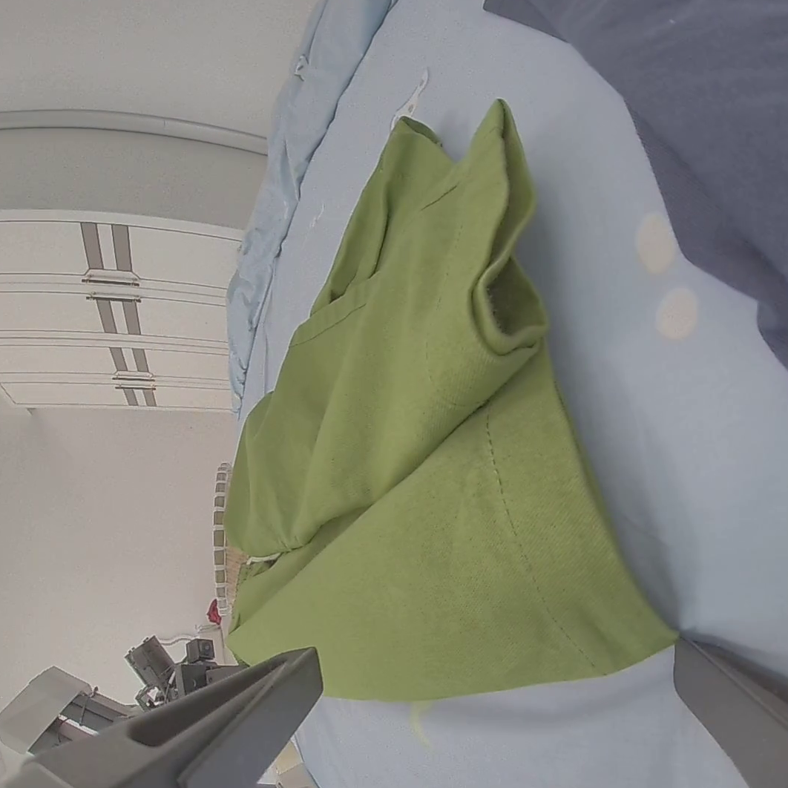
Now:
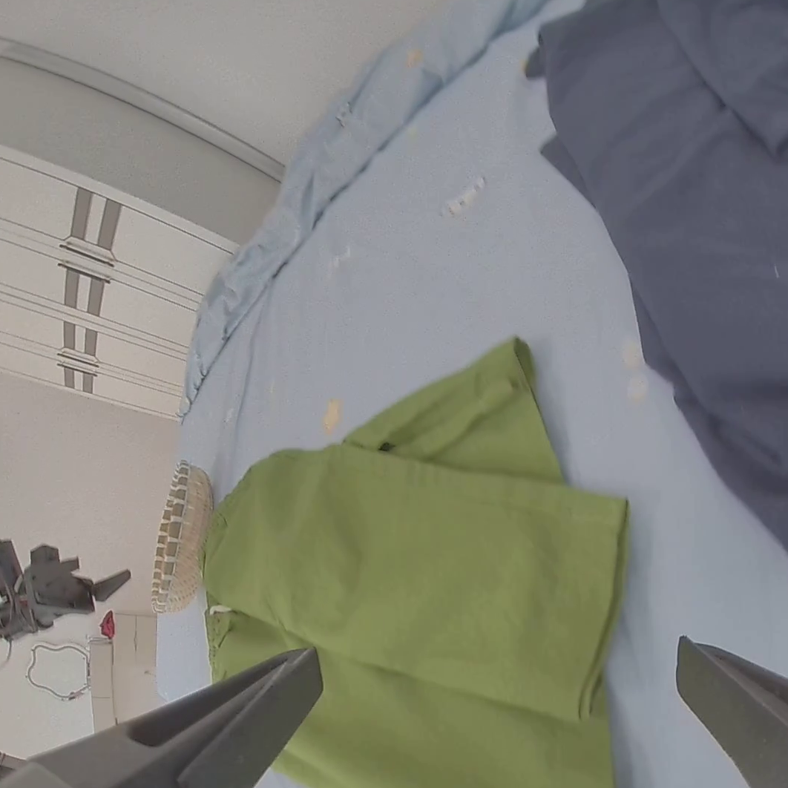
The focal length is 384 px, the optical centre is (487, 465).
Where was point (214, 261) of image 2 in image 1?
[231, 253]
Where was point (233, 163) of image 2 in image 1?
[230, 154]
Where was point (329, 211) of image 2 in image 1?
[308, 172]
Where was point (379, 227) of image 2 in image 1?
[343, 171]
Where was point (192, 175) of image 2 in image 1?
[191, 177]
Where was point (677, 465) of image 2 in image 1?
[776, 486]
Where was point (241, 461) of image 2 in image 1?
hidden
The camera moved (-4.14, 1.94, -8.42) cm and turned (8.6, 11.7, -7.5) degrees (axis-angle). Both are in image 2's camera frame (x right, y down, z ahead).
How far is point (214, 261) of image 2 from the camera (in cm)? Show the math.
In image 1: (231, 253)
Lens distortion: too large to triangulate
Depth by eye ≈ 115.3 cm
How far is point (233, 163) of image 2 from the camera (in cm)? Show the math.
In image 1: (230, 154)
Lens distortion: too large to triangulate
Depth by eye ≈ 114.6 cm
